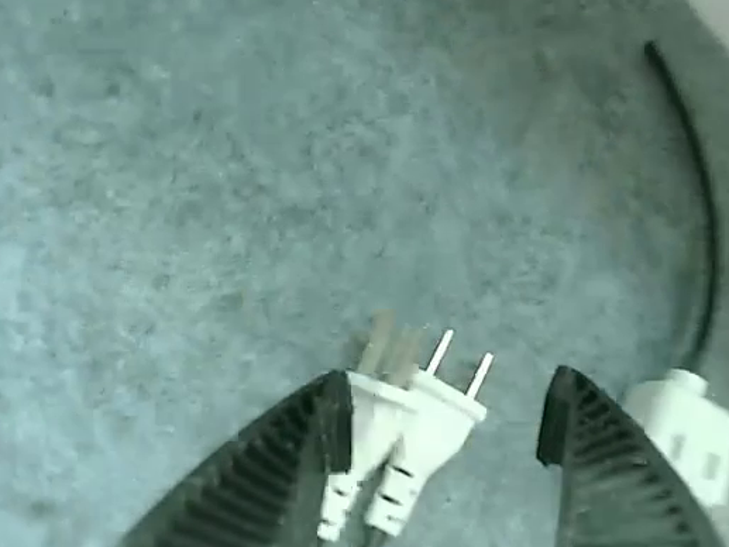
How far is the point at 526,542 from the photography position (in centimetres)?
17.0

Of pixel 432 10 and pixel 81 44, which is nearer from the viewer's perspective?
pixel 81 44

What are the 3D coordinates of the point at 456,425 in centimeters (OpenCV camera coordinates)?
(2.3, 3.8, 16.1)

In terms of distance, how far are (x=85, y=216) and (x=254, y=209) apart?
0.132 feet

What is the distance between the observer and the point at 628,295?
196 mm

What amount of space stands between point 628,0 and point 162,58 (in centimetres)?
16.4

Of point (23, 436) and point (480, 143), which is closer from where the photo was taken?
point (23, 436)

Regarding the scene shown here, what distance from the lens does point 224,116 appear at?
0.577 feet

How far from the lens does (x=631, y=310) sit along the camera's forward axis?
0.640 feet

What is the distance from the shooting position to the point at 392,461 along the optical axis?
160mm

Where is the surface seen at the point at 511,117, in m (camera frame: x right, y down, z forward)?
(0.047, -0.050, 0.200)

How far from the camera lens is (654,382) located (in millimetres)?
175

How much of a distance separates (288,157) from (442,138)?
48 mm

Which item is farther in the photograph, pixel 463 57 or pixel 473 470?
pixel 463 57

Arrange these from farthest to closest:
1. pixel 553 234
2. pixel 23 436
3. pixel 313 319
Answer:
pixel 553 234 > pixel 313 319 > pixel 23 436

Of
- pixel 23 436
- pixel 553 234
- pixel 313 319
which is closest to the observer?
pixel 23 436

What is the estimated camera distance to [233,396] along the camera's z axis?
0.16 m

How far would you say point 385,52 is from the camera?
0.19 m

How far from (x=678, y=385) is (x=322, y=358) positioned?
0.322 feet

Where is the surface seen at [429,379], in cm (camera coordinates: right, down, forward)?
(1.6, 2.7, 16.0)

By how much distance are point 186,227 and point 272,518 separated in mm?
97

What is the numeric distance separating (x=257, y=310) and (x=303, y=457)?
7.3 centimetres

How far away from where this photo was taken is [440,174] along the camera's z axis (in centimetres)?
18.9
